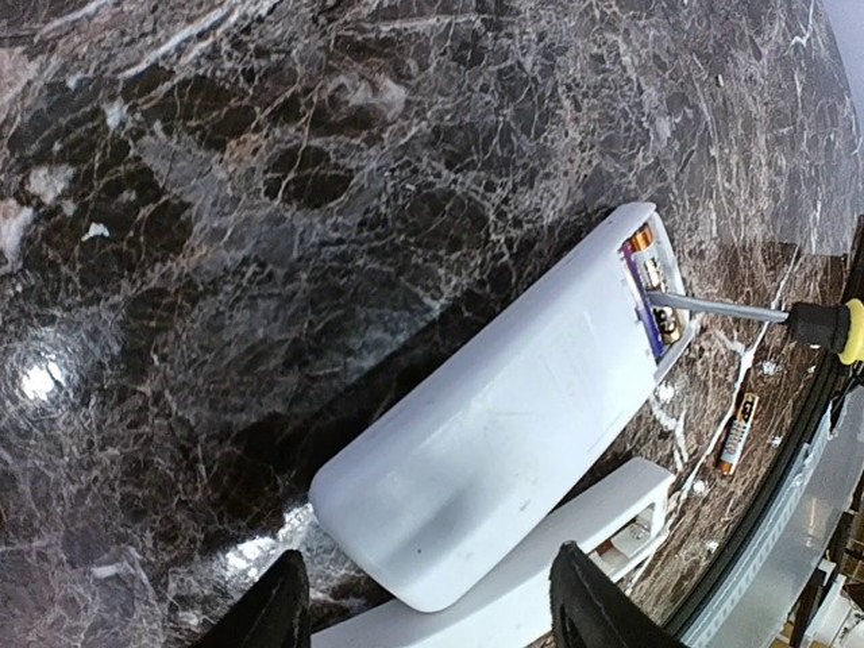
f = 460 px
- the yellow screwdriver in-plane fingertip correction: right: 106 millimeters and up: 48 millimeters
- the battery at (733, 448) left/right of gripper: right
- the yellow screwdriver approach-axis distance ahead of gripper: 29 millimeters
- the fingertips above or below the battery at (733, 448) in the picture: below
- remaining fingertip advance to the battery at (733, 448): 91 millimeters
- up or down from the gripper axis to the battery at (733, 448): down
